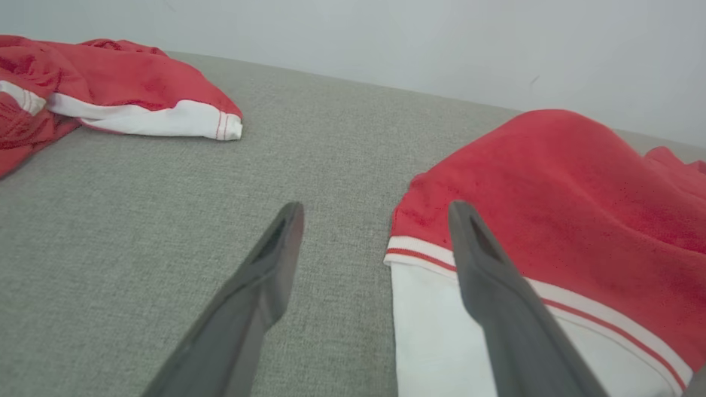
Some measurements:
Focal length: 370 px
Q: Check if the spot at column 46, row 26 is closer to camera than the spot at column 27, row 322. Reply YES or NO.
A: NO
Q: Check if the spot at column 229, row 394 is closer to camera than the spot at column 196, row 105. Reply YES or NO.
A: YES
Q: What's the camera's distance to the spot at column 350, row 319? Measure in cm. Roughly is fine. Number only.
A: 18
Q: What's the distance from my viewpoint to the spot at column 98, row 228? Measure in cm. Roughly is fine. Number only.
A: 20
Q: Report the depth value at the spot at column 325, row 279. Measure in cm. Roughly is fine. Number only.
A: 19
